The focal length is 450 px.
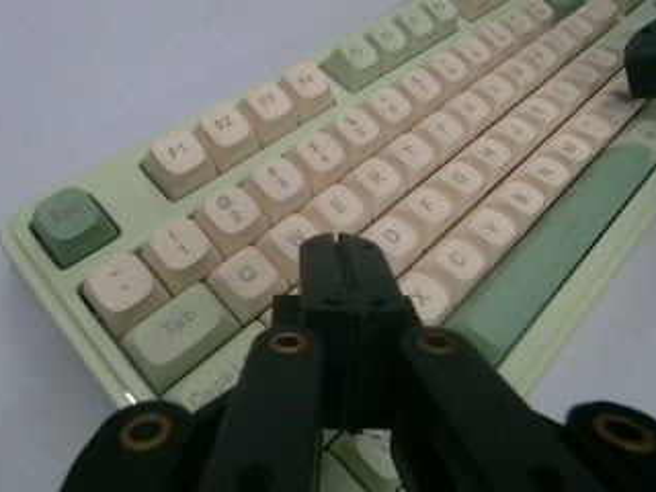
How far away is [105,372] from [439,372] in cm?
8.7

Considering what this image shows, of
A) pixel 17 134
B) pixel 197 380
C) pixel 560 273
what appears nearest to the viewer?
pixel 197 380

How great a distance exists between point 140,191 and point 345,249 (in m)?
0.08

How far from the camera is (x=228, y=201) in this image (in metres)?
0.13

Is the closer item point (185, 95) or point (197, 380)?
point (197, 380)

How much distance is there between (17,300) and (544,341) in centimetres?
17.0

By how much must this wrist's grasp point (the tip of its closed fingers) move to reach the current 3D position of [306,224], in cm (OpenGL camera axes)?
(-0.7, 1.4, -2.5)

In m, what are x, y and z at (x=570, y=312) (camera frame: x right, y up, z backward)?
(0.075, -0.021, -0.145)

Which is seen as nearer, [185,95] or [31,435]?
[31,435]

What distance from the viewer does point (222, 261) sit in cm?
13.1

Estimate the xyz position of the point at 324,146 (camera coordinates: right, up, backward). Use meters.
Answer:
(-0.001, 0.034, -0.152)

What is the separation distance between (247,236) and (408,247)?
50 mm

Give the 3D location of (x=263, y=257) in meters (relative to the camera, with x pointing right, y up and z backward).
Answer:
(-0.019, -0.003, -0.129)

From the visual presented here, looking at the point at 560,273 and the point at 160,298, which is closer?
the point at 160,298

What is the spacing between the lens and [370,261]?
91 millimetres

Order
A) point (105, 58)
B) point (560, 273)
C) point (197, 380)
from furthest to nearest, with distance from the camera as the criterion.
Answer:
1. point (105, 58)
2. point (560, 273)
3. point (197, 380)

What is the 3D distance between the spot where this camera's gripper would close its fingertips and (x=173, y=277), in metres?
0.04

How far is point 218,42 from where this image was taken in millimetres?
232

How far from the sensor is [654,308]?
0.583 feet

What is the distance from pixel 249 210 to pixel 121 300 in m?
0.04

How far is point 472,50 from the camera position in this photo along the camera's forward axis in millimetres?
196

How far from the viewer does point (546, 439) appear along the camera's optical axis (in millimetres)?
54

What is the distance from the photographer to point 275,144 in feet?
0.52

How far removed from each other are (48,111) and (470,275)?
0.19 metres

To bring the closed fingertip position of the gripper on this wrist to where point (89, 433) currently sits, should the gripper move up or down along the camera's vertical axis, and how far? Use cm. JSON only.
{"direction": "down", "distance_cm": 4.8}

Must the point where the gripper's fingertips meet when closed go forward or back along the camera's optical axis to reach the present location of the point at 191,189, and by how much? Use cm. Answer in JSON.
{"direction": "forward", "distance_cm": 2.7}

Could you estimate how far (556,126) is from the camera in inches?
7.49
